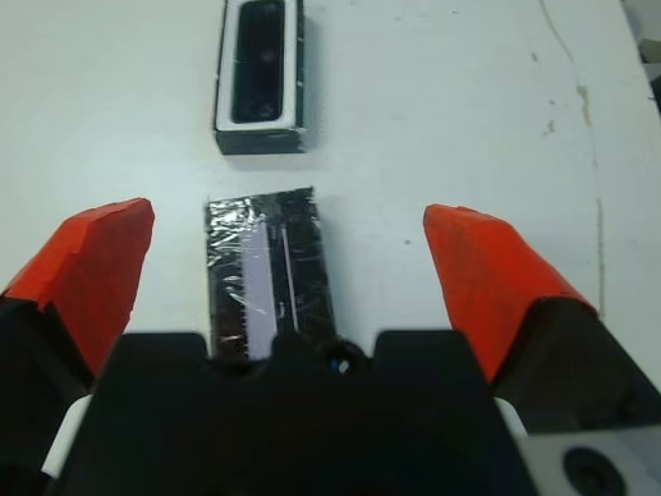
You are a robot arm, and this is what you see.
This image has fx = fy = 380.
**Question:** Going by depth from the camera, is pixel (453, 437) the nearer one relative to pixel (221, 41)? (Y/N)
**Answer:** Y

**Question:** what depth is pixel (1, 137) at
**Answer:** 217 mm

**Question:** Find the depth of pixel (169, 49).
**Answer:** 242 mm

**Question:** How far is pixel (24, 88) from where the picture was taken?
**Answer:** 229 mm

**Question:** How far is pixel (24, 88) to pixel (569, 59)?
**Answer:** 341 mm

**Question:** What's the 3D distance pixel (453, 437) to pixel (221, 41)?
**Answer:** 242 mm

**Question:** Measure pixel (169, 49) to pixel (1, 137), straight line.
**Answer:** 119 mm

